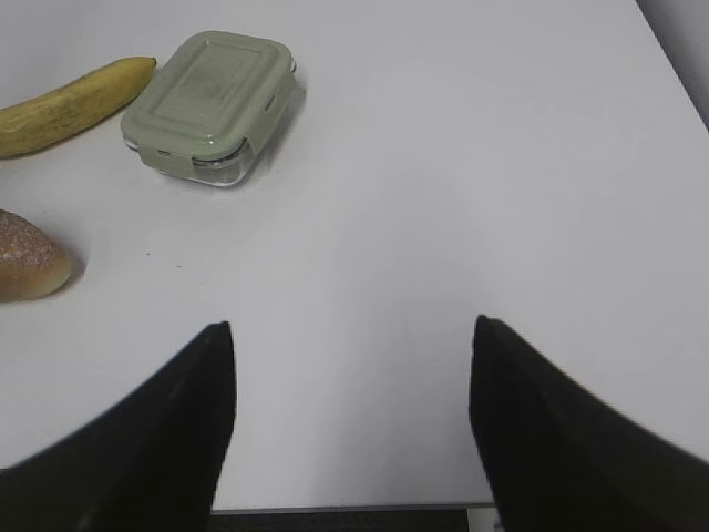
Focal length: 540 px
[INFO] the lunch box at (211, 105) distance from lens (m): 0.42
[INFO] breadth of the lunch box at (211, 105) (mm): 110
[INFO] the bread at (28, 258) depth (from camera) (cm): 36
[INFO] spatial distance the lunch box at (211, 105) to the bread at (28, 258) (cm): 17
